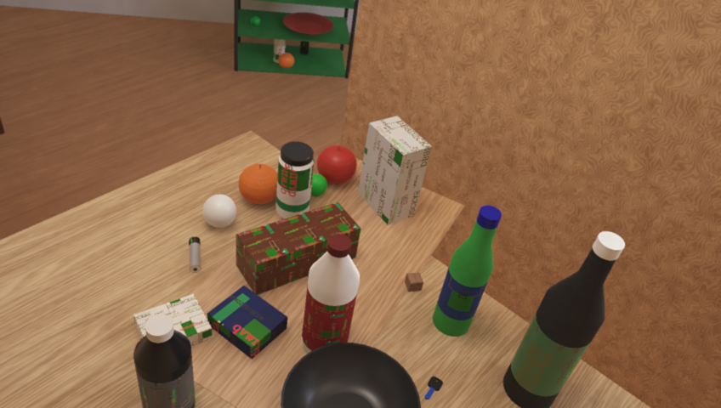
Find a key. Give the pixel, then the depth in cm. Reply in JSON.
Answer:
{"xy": [433, 387], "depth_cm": 85.5}

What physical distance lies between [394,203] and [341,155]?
0.14 metres

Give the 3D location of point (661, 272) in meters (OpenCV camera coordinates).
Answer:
(0.564, 0.128, 1.132)

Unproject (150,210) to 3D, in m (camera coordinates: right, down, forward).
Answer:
(-0.368, 0.011, 1.054)

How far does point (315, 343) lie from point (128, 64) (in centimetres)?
222.2

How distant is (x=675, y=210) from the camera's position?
41.87 inches

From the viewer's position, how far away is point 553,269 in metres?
1.30

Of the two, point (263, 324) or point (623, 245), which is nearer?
point (623, 245)

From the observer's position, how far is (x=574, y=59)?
107.2 cm

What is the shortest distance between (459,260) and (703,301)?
55.6cm

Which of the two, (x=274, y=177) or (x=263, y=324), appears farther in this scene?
(x=274, y=177)

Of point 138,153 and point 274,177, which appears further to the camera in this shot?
point 138,153

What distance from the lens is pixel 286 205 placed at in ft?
3.45

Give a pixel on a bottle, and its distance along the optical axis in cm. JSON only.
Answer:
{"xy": [562, 329], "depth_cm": 74.0}

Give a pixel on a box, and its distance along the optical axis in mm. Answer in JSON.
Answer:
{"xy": [393, 169], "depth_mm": 1039}

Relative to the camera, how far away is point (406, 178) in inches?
41.31

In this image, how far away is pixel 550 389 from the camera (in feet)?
2.67

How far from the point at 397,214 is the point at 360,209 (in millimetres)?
74

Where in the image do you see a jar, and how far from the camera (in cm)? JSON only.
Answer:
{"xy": [294, 179], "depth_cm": 101.3}

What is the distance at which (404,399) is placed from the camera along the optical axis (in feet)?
2.64

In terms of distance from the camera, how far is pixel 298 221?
0.98 metres
